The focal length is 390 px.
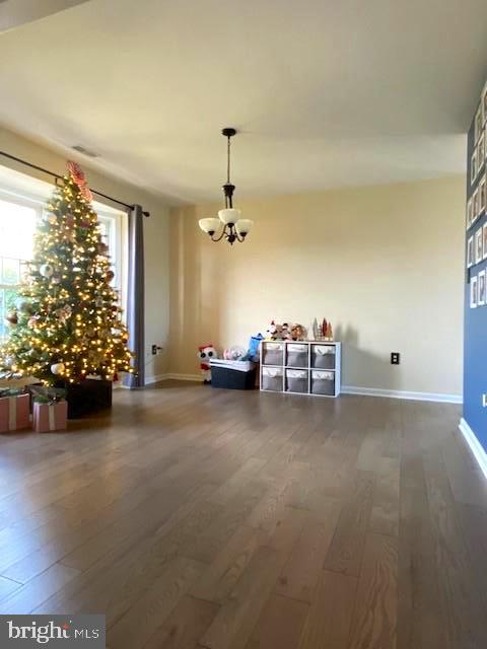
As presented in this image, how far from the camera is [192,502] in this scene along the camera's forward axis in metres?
2.05

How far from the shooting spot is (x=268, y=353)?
5.03m

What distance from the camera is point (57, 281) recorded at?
3.63 metres

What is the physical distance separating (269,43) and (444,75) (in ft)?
4.04

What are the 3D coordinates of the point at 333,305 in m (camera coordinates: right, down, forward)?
(1.15, -0.24, 5.05)

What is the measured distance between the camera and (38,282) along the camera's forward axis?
359 cm

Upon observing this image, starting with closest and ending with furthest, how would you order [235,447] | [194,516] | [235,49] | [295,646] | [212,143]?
[295,646] < [194,516] < [235,49] < [235,447] < [212,143]

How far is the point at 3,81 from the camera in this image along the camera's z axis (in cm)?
276

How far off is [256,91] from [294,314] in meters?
2.93

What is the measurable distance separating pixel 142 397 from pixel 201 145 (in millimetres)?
2811

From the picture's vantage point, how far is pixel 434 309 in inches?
181

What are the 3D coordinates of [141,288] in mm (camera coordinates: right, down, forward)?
(-1316, -465, 5090)

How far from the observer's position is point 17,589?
4.54ft

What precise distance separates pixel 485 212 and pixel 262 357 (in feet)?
9.99

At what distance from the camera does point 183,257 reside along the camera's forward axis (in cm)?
589

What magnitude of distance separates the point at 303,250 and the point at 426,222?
1485 millimetres

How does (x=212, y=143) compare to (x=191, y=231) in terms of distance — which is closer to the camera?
(x=212, y=143)

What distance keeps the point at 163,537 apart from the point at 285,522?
561 mm

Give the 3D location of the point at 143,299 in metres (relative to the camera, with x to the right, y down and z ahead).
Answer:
(-1.31, -0.33, 5.17)

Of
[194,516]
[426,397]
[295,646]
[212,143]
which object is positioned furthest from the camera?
[426,397]

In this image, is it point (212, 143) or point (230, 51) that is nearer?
point (230, 51)

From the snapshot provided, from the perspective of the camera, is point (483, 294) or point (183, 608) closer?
point (183, 608)

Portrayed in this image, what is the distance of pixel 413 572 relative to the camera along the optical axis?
1.49m
